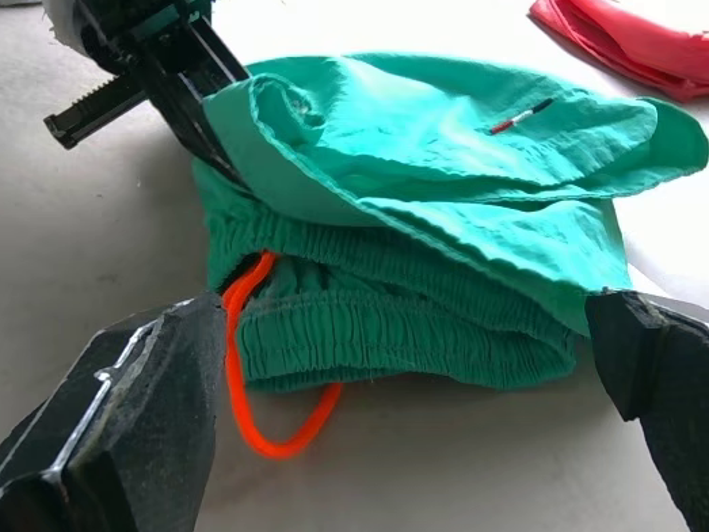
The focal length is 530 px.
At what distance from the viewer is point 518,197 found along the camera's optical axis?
0.203 m

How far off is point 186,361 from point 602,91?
40.3cm

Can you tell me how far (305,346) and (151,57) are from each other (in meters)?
0.131

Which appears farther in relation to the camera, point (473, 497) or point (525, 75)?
point (525, 75)

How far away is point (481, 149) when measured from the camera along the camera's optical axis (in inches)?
9.04

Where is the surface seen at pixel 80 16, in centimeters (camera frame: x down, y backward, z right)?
(-10.3, -21.5, -11.3)

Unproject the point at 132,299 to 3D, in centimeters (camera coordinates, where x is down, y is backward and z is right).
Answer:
(1.2, -19.0, -7.9)

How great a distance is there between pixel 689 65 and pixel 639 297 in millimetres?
402

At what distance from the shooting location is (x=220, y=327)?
9.8 centimetres

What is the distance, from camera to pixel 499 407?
0.177 m

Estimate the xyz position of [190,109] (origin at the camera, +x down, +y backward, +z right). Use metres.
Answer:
(-0.059, -0.198, -0.062)

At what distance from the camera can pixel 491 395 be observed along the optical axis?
180mm

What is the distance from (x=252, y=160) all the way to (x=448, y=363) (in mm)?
94

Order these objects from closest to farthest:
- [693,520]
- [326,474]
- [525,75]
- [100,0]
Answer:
[693,520] < [326,474] < [100,0] < [525,75]

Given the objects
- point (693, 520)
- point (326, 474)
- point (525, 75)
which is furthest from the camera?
point (525, 75)

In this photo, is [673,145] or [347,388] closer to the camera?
[347,388]

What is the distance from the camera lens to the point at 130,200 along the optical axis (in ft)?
0.738

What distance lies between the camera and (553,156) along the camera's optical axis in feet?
0.776

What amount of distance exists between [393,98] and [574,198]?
9.7 cm

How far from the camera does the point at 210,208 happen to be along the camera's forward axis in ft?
0.660

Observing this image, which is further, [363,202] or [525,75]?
[525,75]

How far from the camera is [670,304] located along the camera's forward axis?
0.082 metres

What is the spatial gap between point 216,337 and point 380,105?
0.574 feet
